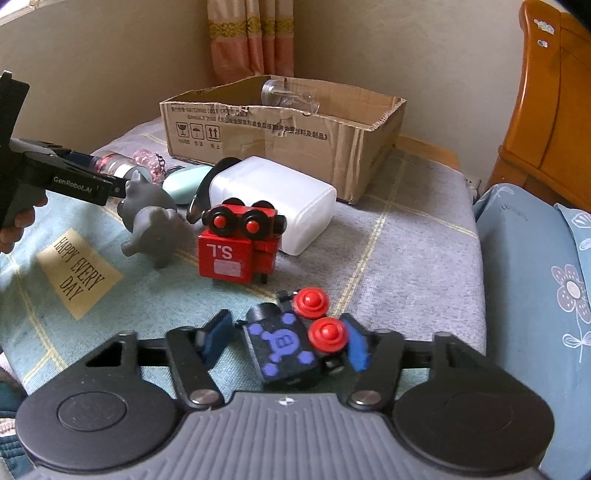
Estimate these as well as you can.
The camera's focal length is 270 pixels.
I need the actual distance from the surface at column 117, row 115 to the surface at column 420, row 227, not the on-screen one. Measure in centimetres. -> approximately 71.3cm
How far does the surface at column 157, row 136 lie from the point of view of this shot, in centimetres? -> approximately 37.2cm
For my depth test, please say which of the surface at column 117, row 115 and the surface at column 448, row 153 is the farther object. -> the surface at column 117, row 115
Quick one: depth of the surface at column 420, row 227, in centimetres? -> approximately 23.3cm
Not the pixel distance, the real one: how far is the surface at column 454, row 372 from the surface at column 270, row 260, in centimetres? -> approximately 12.5cm
